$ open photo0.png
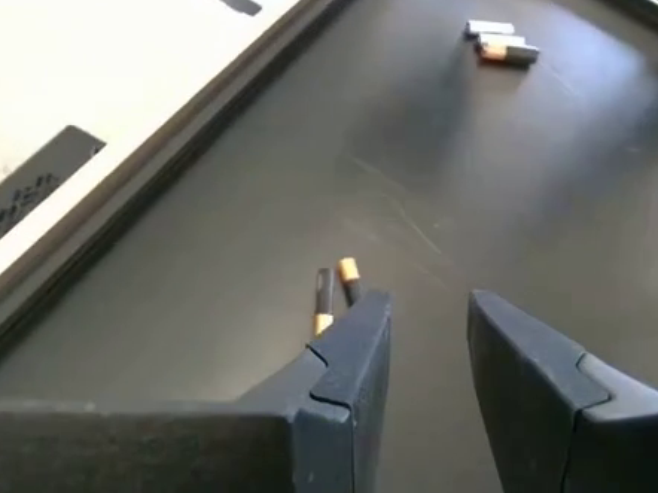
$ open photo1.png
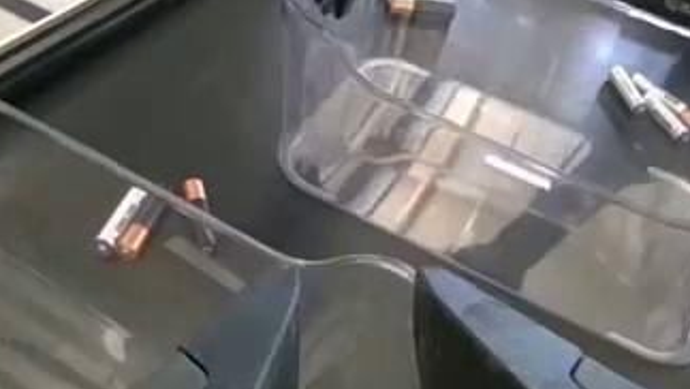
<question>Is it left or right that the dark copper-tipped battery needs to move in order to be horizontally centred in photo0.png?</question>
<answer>left</answer>
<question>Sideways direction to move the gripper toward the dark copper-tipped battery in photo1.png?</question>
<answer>left</answer>
